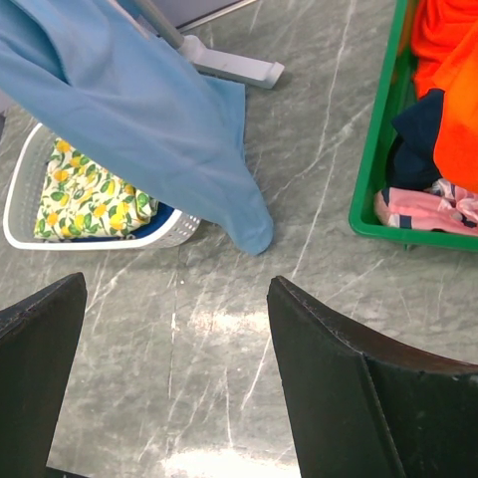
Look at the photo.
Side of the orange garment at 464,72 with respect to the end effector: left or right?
right
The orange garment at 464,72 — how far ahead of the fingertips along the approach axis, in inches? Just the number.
7.5
